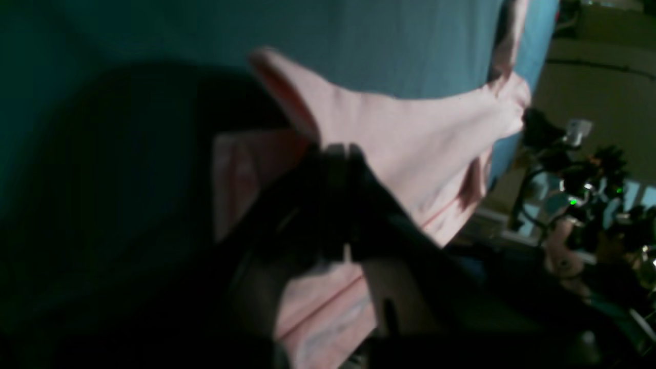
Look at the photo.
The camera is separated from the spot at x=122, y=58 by 8.3 centimetres.
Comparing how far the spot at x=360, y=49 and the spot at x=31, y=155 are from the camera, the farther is the spot at x=360, y=49.
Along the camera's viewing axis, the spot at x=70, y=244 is 8.6 centimetres out.
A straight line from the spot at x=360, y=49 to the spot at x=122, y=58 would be 12.2 centimetres long.
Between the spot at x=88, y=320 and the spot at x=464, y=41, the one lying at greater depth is the spot at x=464, y=41.
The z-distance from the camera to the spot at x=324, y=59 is 14.6 centimetres.
